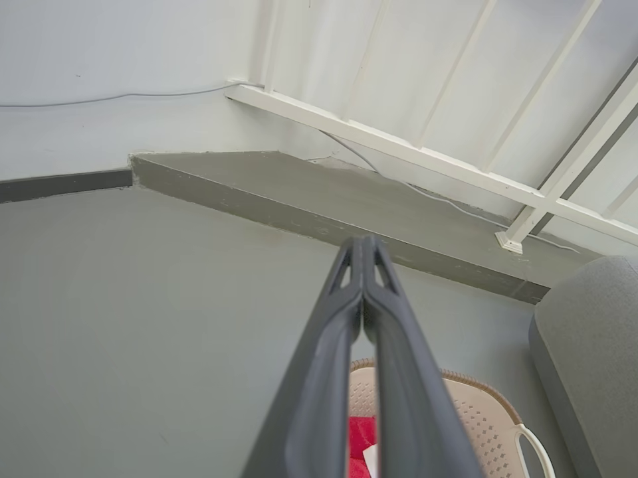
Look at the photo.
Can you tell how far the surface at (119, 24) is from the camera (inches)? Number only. 21.7
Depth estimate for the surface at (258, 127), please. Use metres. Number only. 0.858
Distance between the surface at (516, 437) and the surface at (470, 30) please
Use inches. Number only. 30.6
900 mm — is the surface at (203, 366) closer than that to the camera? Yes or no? yes
